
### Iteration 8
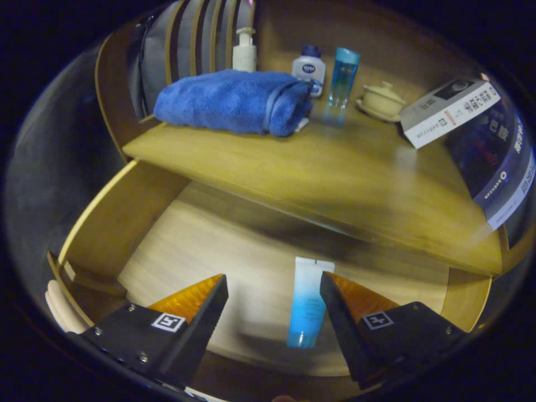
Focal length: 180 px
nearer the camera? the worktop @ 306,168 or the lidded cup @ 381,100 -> The worktop

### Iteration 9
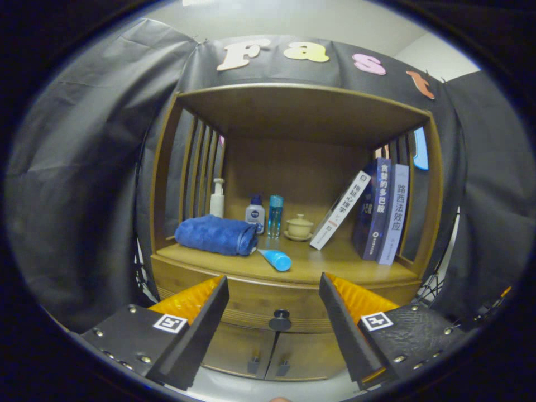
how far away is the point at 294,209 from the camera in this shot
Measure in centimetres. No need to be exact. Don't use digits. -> Sixty-one centimetres
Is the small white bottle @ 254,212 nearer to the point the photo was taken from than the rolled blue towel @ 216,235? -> No
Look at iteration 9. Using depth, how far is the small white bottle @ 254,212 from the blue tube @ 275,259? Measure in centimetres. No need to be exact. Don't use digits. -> Twenty-seven centimetres
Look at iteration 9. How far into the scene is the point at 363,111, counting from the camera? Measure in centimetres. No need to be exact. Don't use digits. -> Thirty-one centimetres
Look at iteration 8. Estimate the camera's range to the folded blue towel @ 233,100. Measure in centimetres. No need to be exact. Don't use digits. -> Thirteen centimetres
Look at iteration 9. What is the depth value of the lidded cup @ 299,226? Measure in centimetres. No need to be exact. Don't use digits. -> Fifty centimetres
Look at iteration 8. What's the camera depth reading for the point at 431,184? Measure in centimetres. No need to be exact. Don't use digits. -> Thirteen centimetres
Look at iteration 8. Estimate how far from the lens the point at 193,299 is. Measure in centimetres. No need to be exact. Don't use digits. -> Nine centimetres
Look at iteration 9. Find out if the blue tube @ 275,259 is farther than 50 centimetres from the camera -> No
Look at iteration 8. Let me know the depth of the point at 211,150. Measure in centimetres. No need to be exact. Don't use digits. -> Fifteen centimetres
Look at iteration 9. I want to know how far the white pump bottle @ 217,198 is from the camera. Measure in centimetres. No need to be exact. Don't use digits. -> Fifty-five centimetres
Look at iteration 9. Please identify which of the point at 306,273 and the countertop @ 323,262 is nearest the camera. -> The point at 306,273
